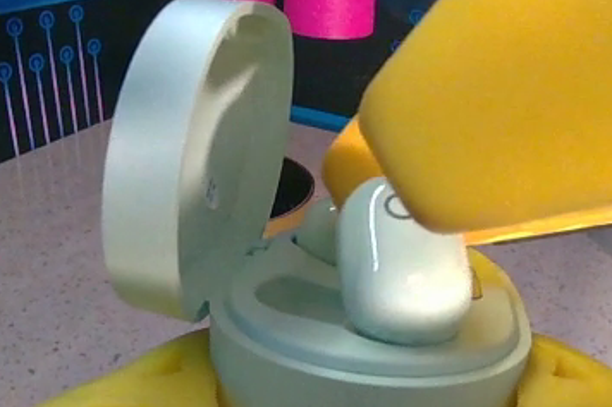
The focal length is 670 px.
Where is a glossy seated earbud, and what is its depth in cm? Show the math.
Location: (403, 273)
Opposite edges: (335, 227), (460, 324)
Size in the image = sqrt((460 - 335)^2 + (324 - 227)^2) = 158 px
Real size: about 1.7 cm
Depth = focal length * real size / size in the image = 670 * 1.7 / 158 = 7.2 cm
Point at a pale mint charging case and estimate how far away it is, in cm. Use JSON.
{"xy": [368, 383], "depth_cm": 6.3}
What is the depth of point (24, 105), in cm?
64.9
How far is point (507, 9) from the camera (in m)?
0.051
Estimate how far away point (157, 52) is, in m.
0.068
